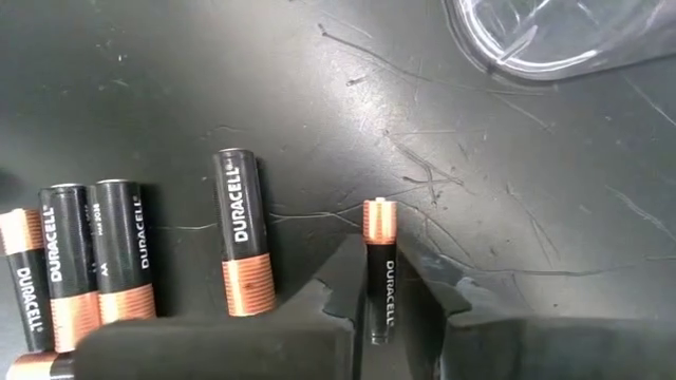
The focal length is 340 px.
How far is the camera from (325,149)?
10.6 centimetres

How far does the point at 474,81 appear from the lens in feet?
0.341

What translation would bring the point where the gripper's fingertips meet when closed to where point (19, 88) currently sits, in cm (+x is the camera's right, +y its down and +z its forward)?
(-11.5, -5.2, 0.0)

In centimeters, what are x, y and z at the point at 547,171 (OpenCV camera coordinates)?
(6.2, -0.6, 10.3)

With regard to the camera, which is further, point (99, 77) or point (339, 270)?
point (99, 77)

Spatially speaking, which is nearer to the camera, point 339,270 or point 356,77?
point 339,270

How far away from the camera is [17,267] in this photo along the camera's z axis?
97 millimetres

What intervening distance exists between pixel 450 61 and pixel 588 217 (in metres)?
0.063

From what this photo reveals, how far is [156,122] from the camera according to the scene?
108 millimetres

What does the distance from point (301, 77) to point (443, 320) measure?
8.0 centimetres

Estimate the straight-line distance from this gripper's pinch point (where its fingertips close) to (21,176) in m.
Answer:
0.116

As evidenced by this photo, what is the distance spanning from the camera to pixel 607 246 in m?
0.102

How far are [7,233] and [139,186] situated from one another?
0.036 meters

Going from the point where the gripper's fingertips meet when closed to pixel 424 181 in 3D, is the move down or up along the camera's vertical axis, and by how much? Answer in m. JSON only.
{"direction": "up", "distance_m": 0.022}

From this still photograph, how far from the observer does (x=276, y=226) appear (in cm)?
10.6

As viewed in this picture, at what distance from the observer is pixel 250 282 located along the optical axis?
9.3 cm

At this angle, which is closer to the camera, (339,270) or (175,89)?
(339,270)

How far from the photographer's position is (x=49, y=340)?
97 millimetres

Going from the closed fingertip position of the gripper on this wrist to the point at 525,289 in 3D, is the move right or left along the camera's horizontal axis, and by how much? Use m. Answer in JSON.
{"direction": "right", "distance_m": 0.045}

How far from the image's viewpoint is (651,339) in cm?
3.4

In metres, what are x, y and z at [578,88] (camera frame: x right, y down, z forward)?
(0.072, -0.032, 0.103)

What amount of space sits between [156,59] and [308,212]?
2.70 inches

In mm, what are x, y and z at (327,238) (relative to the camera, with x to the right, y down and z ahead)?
(-4, 14, 105)

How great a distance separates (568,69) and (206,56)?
0.112 m

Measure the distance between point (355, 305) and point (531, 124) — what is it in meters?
0.079
